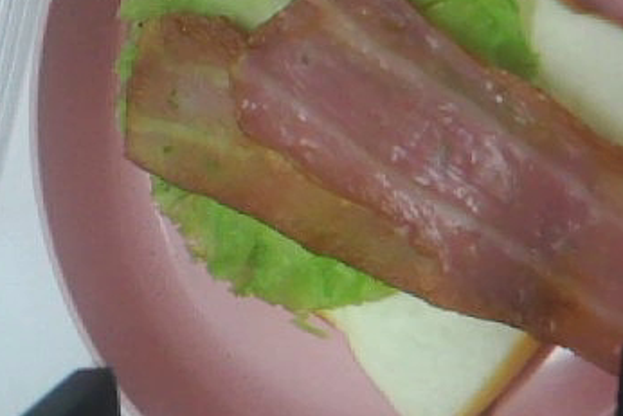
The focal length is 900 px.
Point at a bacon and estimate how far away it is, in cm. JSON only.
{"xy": [557, 236], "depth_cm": 18.9}
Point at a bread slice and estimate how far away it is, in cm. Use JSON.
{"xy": [442, 362], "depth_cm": 21.1}
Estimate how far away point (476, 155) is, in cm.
19.4
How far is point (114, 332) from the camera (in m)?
0.253
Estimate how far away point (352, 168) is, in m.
0.208
